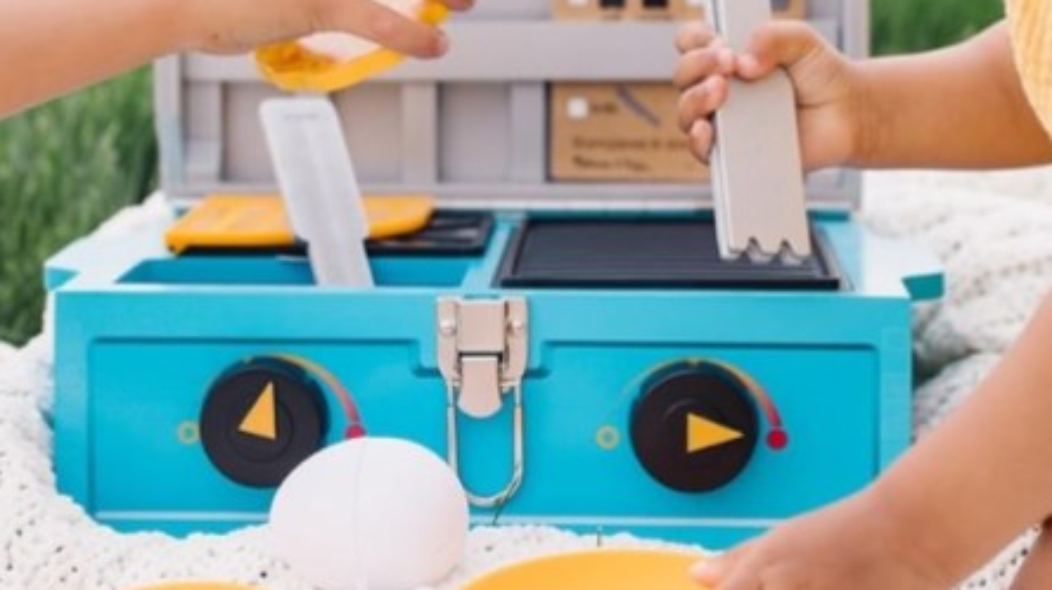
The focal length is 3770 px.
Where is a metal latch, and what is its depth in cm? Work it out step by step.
Position in the image: (484, 373)
Opposite edges: (477, 299), (494, 505)
Apparent size = sqrt((494 - 477)^2 + (505 - 299)^2) = 207 px
Real size: about 7.0 cm
Depth = focal length * real size / apparent size = 3770 * 7.0 / 207 = 127.5 cm
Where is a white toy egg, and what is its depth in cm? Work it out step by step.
Position in the image: (370, 517)
Opposite edges: (271, 522), (470, 512)
Apparent size = sqrt((470 - 271)^2 + (522 - 512)^2) = 199 px
Real size: about 6.3 cm
Depth = focal length * real size / apparent size = 3770 * 6.3 / 199 = 119.4 cm
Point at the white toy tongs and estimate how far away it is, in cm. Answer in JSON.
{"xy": [738, 20], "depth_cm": 130.2}
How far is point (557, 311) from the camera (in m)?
1.281
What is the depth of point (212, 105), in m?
1.559
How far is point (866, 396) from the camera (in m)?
1.277
